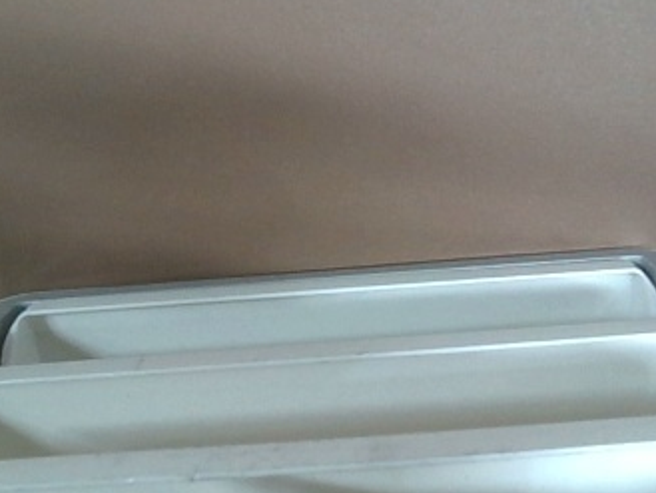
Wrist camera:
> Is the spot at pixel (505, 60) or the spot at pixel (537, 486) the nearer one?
The spot at pixel (537, 486).
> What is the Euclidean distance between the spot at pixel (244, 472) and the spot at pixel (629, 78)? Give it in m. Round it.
0.21 metres.
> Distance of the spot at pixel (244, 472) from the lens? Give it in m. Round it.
0.18 metres.
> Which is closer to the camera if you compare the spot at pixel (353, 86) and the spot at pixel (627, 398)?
The spot at pixel (627, 398).
